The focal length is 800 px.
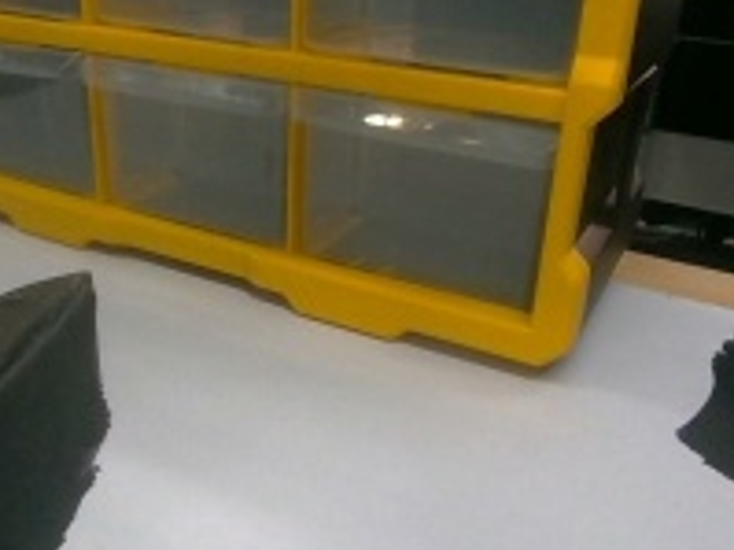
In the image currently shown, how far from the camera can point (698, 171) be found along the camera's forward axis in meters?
1.703

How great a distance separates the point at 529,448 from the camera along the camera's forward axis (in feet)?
0.977

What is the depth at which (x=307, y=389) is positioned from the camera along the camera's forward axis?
325mm

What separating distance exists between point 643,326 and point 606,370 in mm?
52

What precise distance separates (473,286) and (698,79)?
59.02 inches

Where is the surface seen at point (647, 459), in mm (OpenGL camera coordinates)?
(102, -67, -295)

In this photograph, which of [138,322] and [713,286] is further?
[713,286]

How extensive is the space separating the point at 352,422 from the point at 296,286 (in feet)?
0.295

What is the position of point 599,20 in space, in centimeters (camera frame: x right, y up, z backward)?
(8.0, 8.8, -28.1)

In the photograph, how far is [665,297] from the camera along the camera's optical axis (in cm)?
42.1

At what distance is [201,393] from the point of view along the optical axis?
31.9 centimetres

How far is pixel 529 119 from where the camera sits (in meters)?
0.306

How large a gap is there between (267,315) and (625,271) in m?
0.205

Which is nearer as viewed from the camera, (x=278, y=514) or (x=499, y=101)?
(x=278, y=514)

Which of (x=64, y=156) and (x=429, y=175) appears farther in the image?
(x=64, y=156)

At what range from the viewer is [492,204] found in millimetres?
330

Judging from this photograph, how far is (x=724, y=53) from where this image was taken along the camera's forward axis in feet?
5.290
